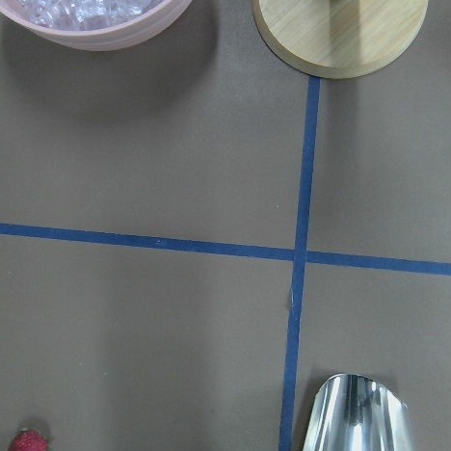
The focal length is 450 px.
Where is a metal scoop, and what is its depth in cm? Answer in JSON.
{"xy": [358, 417], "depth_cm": 36.3}
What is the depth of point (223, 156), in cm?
40.1
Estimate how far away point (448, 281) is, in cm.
37.8
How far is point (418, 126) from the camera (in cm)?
39.0
